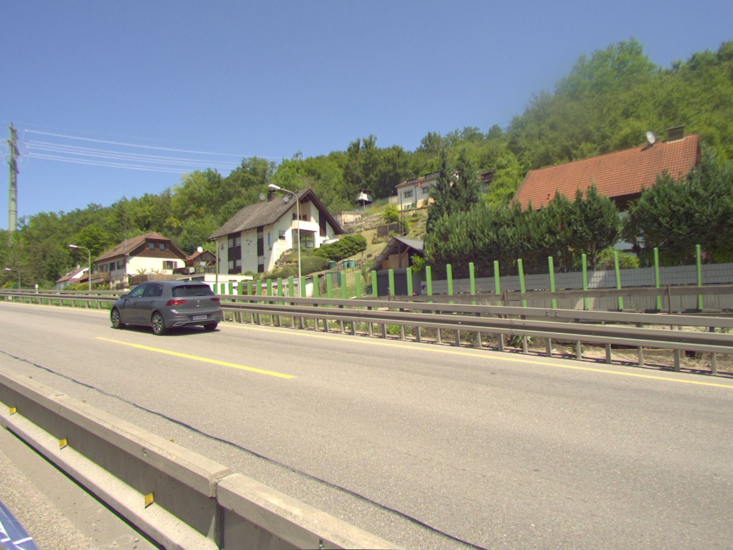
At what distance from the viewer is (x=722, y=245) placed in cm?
1474

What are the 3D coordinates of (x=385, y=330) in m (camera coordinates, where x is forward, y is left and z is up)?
(12.80, -0.52, -1.50)

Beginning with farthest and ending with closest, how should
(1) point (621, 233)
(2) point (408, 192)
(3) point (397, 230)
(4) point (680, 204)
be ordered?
(2) point (408, 192) > (3) point (397, 230) > (1) point (621, 233) > (4) point (680, 204)

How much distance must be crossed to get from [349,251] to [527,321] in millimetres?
45515

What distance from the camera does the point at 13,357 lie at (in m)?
8.94

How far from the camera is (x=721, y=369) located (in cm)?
746

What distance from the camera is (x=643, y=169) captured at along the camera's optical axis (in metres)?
28.5

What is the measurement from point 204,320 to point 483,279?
1308 centimetres

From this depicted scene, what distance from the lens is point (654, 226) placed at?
608 inches

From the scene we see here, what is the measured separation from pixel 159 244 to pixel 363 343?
66.2 meters

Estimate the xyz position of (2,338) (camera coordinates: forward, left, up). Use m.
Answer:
(12.06, 9.92, -1.69)

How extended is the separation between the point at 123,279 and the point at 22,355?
62.9 m

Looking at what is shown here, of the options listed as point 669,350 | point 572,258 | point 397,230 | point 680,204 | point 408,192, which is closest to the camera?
point 669,350

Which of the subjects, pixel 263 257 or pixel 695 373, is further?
pixel 263 257

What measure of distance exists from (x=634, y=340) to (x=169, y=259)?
71329mm

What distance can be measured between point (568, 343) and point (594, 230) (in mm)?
8782

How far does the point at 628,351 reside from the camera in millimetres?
8904

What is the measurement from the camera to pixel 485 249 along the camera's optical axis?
63.7 ft

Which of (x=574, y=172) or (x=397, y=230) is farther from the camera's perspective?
(x=397, y=230)

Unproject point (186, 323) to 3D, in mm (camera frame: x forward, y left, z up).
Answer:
(11264, 4513, -1173)

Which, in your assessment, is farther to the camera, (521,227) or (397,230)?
(397,230)

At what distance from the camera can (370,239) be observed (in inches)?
2562

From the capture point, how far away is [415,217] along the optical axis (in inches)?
2596
